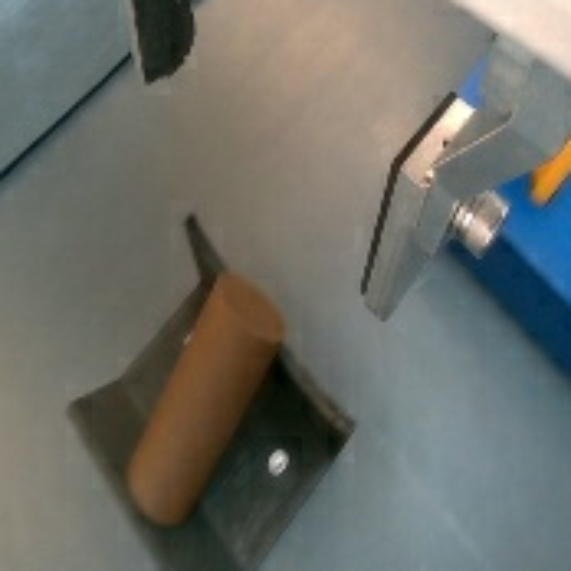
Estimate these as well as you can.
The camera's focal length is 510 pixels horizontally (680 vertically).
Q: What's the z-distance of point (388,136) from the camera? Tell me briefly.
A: The camera is separated from point (388,136) by 0.377 m.
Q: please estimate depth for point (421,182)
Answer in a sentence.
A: Relative to the camera, point (421,182) sits at a depth of 0.114 m.
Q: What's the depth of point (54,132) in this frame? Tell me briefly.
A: Point (54,132) lies at roughly 0.375 m from the camera.
